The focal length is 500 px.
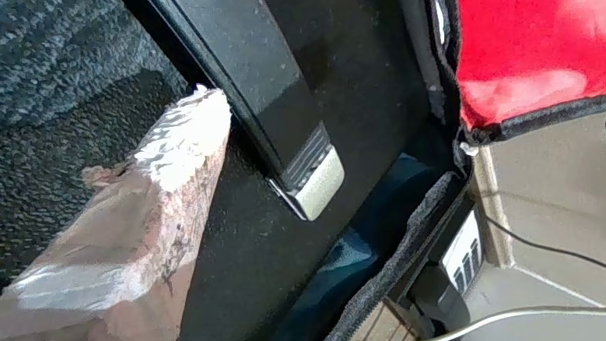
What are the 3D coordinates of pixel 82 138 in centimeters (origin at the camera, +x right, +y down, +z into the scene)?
(-6.0, -0.9, 14.7)

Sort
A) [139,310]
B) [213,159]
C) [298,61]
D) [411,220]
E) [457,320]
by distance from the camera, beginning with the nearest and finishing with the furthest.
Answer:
[139,310] < [213,159] < [298,61] < [411,220] < [457,320]

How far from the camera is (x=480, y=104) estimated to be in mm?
263

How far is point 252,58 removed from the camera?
167mm

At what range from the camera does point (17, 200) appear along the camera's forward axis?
0.466 ft

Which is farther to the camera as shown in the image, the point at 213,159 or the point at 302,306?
the point at 302,306

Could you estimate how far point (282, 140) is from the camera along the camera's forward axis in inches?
7.39

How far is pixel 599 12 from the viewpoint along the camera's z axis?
0.718ft

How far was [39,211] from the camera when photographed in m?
0.15

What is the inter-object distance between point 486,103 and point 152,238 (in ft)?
0.73

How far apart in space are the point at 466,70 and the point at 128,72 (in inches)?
6.68

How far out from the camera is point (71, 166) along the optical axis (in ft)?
0.49

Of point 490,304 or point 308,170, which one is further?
point 490,304

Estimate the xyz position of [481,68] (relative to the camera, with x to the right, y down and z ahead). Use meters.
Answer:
(0.093, -0.053, 0.248)

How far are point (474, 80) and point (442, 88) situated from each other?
2.0 centimetres

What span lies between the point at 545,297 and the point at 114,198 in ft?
2.44

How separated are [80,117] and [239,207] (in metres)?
0.07

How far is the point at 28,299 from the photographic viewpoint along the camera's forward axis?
0.07 m

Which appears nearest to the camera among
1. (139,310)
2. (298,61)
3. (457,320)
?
(139,310)

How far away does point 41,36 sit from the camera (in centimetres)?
13.2

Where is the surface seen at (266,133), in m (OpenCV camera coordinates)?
(-0.012, -0.013, 0.180)

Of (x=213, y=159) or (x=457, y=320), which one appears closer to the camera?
(x=213, y=159)

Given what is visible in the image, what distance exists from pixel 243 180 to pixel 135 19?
0.237 ft
